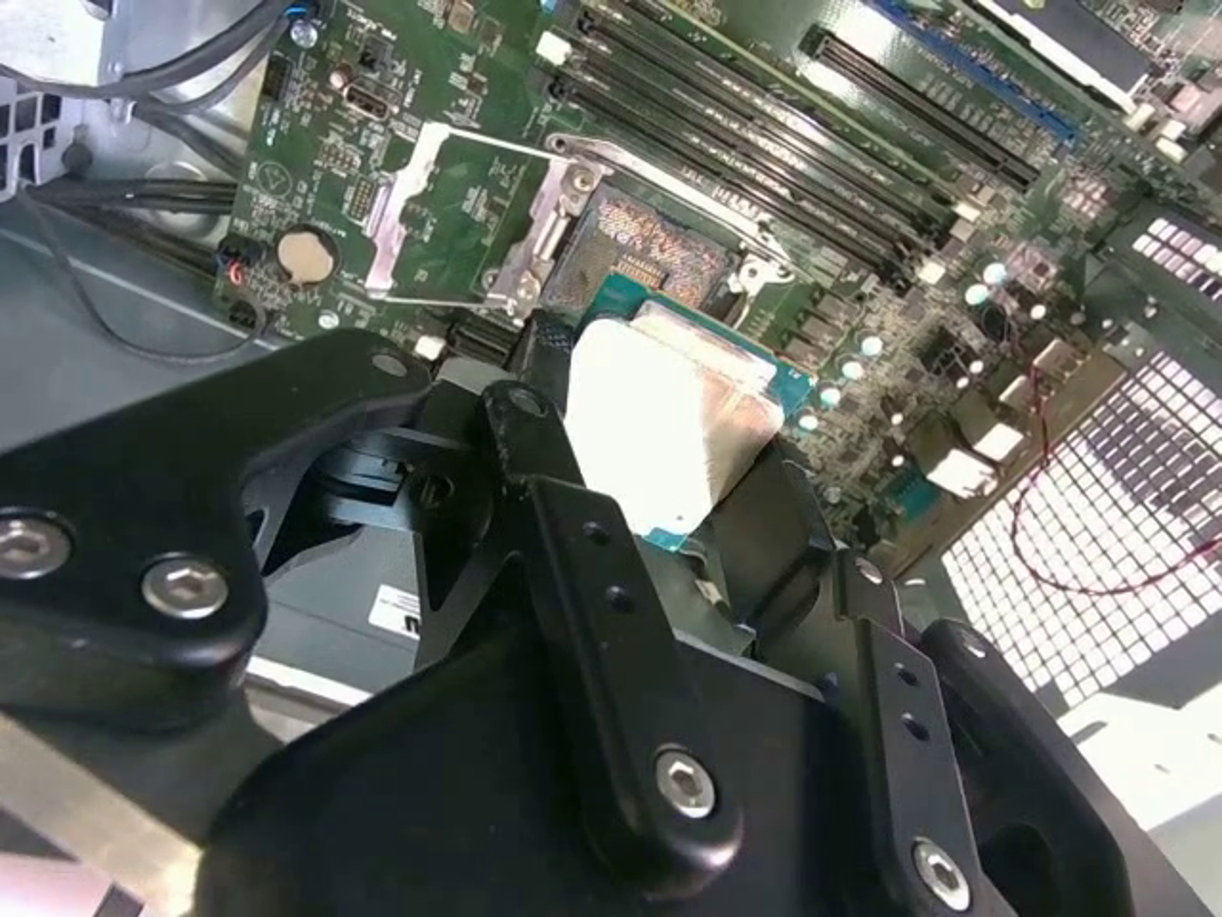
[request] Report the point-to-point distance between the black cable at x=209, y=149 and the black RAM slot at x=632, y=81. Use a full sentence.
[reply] The segment joining the black cable at x=209, y=149 and the black RAM slot at x=632, y=81 has a length of 158 mm.
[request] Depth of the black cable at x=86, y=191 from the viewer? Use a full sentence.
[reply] The black cable at x=86, y=191 has a depth from the camera of 275 mm.
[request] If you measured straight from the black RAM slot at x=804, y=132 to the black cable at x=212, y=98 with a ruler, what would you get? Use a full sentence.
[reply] The distance from the black RAM slot at x=804, y=132 to the black cable at x=212, y=98 is 207 mm.
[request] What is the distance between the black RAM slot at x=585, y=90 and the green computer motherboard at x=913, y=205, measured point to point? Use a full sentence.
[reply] Between the black RAM slot at x=585, y=90 and the green computer motherboard at x=913, y=205, the distance is 120 mm.
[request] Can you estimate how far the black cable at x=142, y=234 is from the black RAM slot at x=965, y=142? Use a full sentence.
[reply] The distance separating the black RAM slot at x=965, y=142 and the black cable at x=142, y=234 is roughly 306 mm.
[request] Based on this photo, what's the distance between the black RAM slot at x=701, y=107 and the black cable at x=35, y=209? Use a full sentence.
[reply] The distance separating the black RAM slot at x=701, y=107 and the black cable at x=35, y=209 is roughly 235 mm.
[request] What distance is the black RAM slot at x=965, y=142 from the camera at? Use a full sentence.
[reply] The black RAM slot at x=965, y=142 has a depth from the camera of 250 mm.
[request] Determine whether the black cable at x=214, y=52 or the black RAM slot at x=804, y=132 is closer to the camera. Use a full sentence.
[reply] Of the black cable at x=214, y=52 and the black RAM slot at x=804, y=132, the lower depth value goes to the black cable.
